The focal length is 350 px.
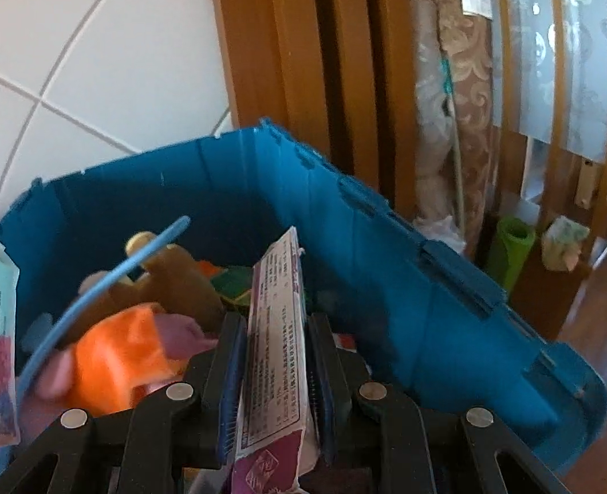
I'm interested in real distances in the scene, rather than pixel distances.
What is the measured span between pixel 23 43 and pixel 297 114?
0.662 m

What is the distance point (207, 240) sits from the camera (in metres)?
0.585

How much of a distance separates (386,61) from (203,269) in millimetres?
658

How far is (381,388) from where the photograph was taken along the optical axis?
8.5 cm

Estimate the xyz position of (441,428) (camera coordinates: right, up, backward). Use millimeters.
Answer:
(34, -44, -73)

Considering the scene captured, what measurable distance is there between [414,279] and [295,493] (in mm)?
162

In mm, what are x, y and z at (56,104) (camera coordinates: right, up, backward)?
(-540, 311, -593)

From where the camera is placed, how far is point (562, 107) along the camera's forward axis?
81.4 cm

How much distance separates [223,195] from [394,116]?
1.752 ft

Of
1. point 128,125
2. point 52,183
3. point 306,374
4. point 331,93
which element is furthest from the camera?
point 331,93

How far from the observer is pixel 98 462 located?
0.195 ft

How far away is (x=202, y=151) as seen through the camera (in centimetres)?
52.8

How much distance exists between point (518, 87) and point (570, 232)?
0.533 meters

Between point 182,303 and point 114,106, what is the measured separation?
61.1 cm

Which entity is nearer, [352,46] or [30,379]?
[30,379]

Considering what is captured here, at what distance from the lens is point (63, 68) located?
56.5 cm

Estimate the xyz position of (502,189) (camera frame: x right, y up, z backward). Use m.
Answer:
(0.753, 0.203, -1.168)

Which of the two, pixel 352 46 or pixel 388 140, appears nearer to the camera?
pixel 352 46

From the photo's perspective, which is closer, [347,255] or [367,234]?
[367,234]

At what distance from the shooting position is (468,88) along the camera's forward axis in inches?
34.39

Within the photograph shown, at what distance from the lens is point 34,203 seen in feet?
1.308

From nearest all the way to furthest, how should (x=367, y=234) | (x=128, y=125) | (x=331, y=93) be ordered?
1. (x=367, y=234)
2. (x=128, y=125)
3. (x=331, y=93)

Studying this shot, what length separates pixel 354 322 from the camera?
11.88 inches
